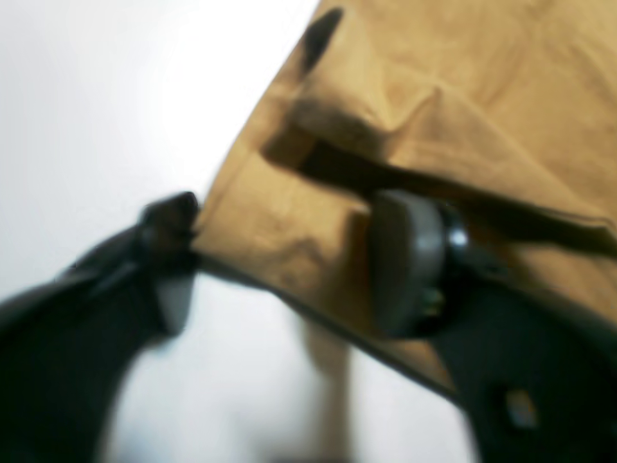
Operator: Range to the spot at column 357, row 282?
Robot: 114 millimeters
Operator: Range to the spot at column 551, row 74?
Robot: 161 millimeters
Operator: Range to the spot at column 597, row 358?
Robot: 53 millimeters
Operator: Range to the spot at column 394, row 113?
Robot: 101 millimeters
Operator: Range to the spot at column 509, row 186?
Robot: 105 millimeters
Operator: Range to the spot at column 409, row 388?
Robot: 139 millimeters
